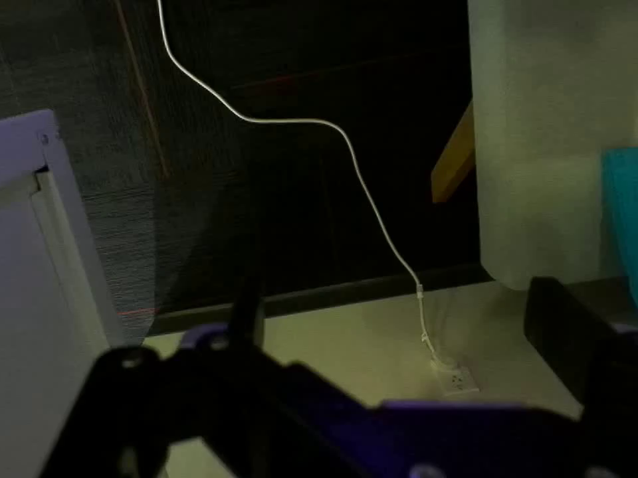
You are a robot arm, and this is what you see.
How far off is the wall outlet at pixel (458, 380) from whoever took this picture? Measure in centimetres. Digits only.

101.1

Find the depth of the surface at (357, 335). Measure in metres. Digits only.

1.229

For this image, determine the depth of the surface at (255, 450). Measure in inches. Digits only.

3.8

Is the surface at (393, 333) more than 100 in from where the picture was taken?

No

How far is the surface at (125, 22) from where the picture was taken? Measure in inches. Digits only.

46.1

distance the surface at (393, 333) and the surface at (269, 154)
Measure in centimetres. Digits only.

56.4

